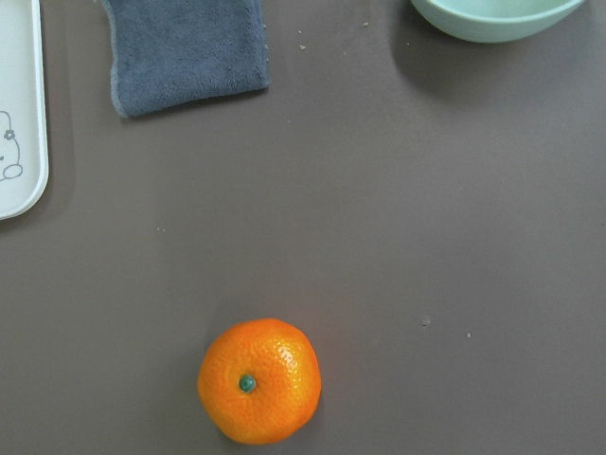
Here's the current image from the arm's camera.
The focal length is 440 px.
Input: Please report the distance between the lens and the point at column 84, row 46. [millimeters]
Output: 374 mm
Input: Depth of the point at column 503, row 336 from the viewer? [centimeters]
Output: 27.5 cm
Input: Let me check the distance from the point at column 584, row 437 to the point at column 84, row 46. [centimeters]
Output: 46.7 cm
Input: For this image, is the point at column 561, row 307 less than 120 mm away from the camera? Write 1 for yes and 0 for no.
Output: 0
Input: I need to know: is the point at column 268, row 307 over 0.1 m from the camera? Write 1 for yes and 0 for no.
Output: 1
